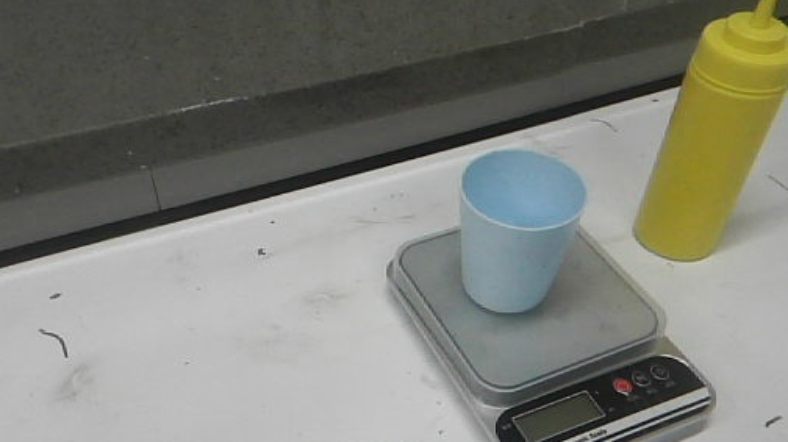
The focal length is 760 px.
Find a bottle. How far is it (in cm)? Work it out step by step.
Position in the image: (745, 61)
Edges: (676, 105), (762, 143)
Span in the image = √((762 - 676)² + (143 - 105)²) = 94 px
Real span ≈ 6.2 cm
Distance from the camera = focal length · real span / span in the image = 760 · 6.2 / 94 = 50.1 cm
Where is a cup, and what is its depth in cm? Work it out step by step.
Position in the image: (521, 194)
Edges: (522, 150), (522, 311)
Span in the image = 311 - 150 = 161 px
Real span ≈ 9.9 cm
Distance from the camera = focal length · real span / span in the image = 760 · 9.9 / 161 = 46.7 cm
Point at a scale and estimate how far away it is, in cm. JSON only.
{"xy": [577, 384], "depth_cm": 47.4}
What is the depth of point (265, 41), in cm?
56.9
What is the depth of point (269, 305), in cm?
54.5
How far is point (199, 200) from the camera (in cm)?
60.8
